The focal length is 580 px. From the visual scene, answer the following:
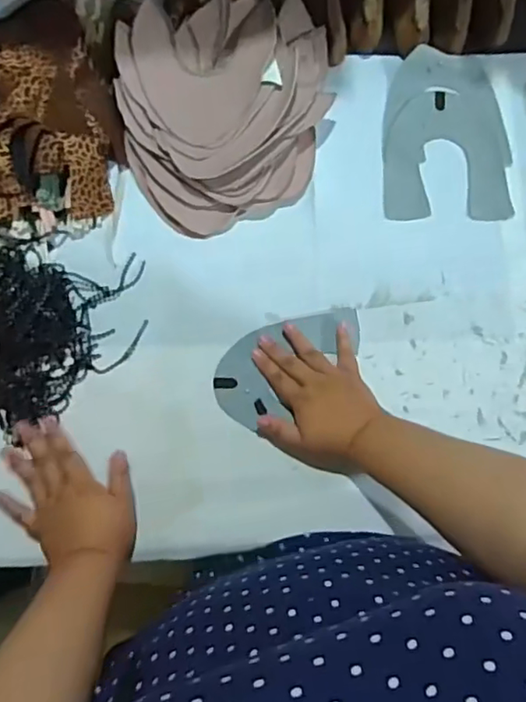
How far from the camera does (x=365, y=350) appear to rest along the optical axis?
658 millimetres

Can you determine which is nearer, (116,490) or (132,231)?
(116,490)

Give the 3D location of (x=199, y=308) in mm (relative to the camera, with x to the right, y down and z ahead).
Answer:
(-72, -49, 668)

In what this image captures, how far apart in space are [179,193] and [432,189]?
11.76 inches

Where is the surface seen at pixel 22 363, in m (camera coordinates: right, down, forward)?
(-0.262, 0.013, 0.640)

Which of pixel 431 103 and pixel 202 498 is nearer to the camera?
pixel 202 498

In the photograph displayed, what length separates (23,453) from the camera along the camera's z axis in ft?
2.010

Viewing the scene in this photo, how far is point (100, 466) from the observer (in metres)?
0.604

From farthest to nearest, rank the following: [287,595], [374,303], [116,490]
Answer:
[374,303] > [116,490] > [287,595]

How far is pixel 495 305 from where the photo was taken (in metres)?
0.671

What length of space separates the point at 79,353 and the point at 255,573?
0.321 metres

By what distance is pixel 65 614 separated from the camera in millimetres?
478

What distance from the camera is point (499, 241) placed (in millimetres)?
680

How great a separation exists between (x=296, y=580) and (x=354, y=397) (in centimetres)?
21.2

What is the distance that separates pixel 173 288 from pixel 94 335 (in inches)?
4.08

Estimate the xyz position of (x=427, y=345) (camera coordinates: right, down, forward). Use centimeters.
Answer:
(18.7, -0.6, 66.2)

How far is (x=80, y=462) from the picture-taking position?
604 mm

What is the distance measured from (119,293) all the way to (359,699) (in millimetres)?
511

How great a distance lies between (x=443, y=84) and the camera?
2.358 feet

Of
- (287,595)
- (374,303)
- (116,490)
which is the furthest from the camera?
(374,303)

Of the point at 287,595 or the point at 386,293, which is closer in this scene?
the point at 287,595

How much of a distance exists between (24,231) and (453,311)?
0.500 metres

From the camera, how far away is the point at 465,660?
10.29 inches
